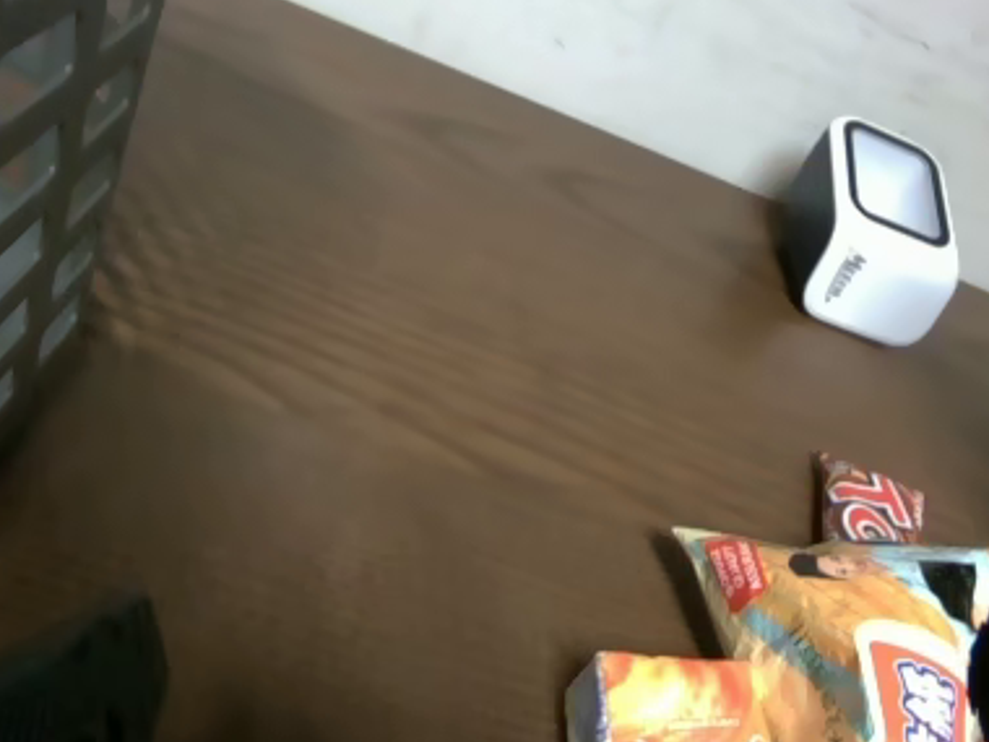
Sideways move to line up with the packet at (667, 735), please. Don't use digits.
One inch right.
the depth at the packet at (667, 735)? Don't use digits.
Nine inches.
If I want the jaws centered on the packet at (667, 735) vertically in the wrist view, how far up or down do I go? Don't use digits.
Five inches down.
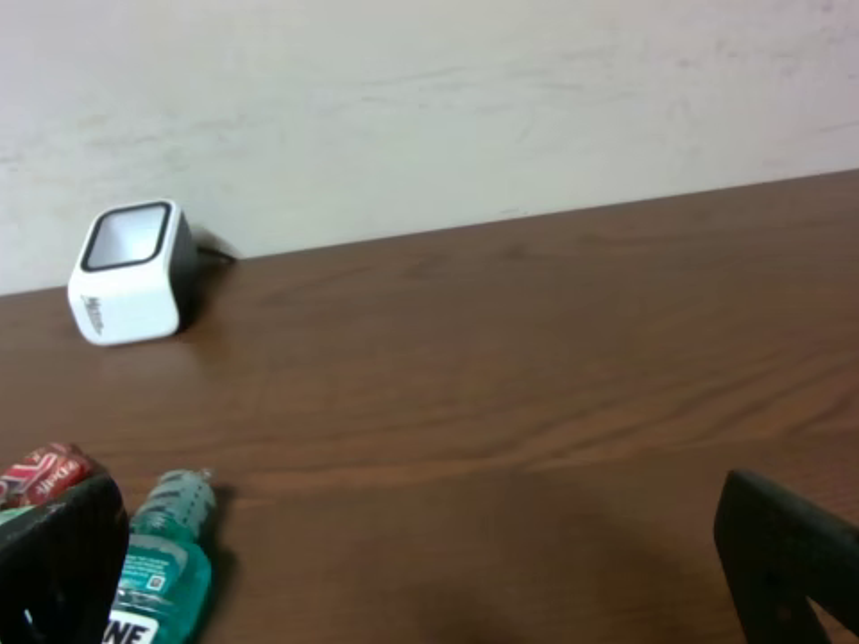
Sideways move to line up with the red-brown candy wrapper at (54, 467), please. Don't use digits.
Eight inches left.
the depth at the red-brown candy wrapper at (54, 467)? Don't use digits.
Thirteen inches.
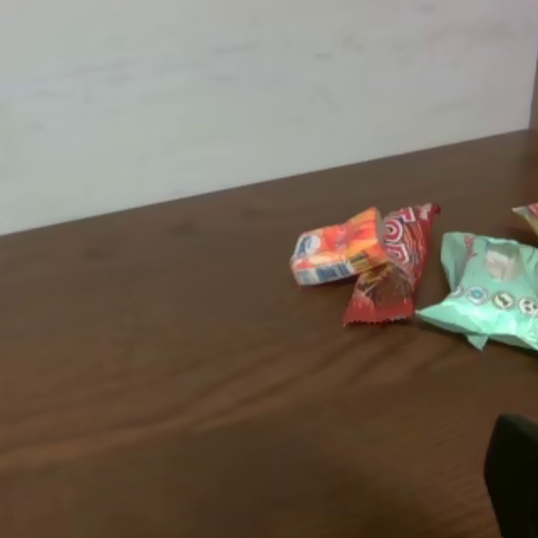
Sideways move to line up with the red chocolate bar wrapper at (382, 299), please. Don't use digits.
Five inches right.
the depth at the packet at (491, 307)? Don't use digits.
Fourteen inches.
